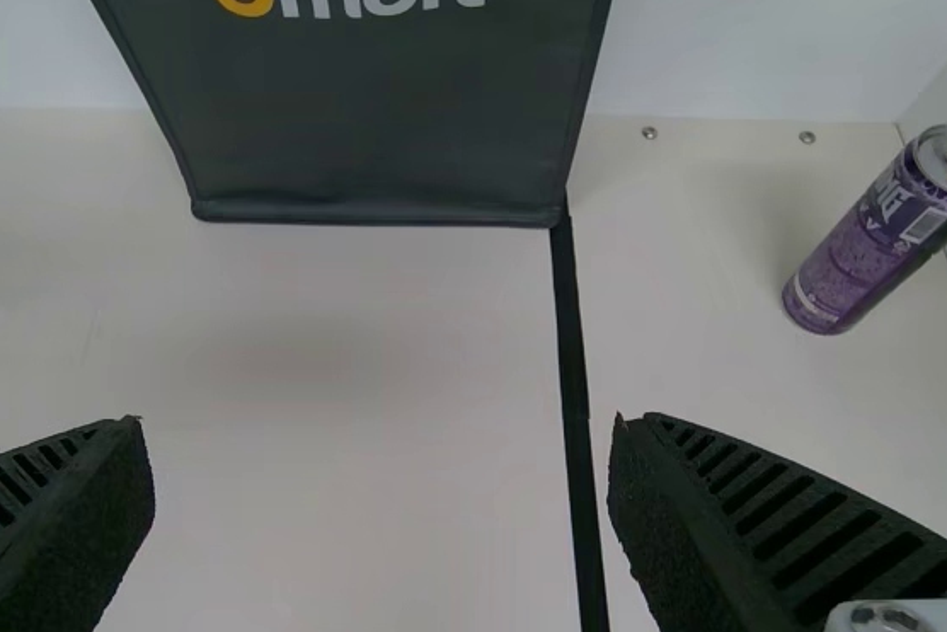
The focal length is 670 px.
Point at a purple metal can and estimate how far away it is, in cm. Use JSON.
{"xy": [871, 246], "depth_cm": 41.6}
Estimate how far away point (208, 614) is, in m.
0.408
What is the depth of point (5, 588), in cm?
7.3
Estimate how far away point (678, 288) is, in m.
0.515
